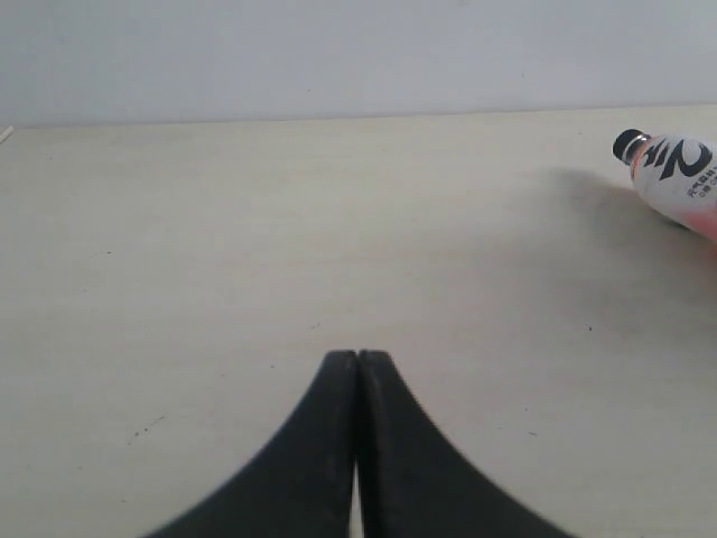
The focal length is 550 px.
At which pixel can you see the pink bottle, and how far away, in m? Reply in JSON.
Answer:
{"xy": [678, 181], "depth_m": 0.438}

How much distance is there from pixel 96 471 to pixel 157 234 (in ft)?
0.724

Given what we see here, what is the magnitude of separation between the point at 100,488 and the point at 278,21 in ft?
1.580

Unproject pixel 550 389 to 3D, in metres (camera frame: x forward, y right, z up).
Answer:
(0.330, 0.115, -0.086)

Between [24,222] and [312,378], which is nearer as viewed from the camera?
[312,378]

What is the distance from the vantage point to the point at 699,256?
0.433 m

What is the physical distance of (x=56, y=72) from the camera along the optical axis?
617mm

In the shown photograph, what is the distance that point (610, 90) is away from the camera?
2.214 feet

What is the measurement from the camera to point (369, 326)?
0.374 m

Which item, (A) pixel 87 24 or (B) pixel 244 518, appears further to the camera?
(A) pixel 87 24

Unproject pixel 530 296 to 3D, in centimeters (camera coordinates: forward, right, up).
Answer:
(39.8, 12.5, -3.8)

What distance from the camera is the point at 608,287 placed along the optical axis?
0.405 meters

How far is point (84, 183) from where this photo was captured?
21.47 inches

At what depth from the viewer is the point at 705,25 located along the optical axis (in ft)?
2.069

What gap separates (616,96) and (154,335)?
60.0 centimetres

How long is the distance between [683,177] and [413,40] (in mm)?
319

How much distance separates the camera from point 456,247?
0.448 m

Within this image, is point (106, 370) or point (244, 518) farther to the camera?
point (106, 370)
